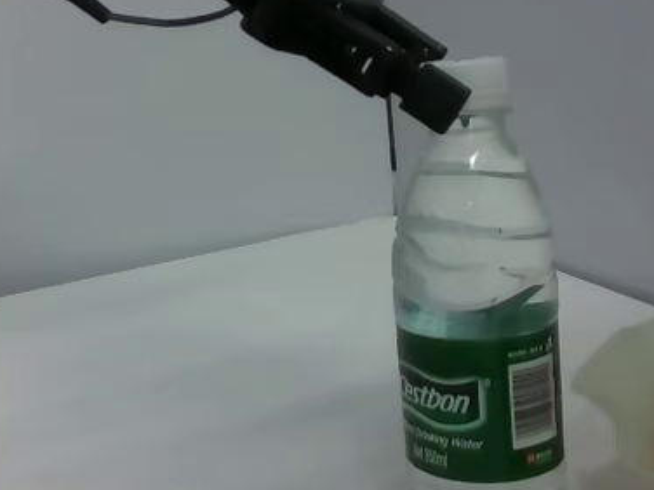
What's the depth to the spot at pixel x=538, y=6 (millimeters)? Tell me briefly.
Roughly 712mm from the viewpoint.

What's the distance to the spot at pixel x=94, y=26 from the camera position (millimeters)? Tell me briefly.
Roughly 822mm from the viewpoint.

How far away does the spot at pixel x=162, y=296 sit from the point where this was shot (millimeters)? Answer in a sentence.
The spot at pixel x=162, y=296 sits about 791mm away.

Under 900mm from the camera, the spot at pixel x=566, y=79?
Yes.

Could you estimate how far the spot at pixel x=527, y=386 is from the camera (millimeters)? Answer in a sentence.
The spot at pixel x=527, y=386 sits about 375mm away.

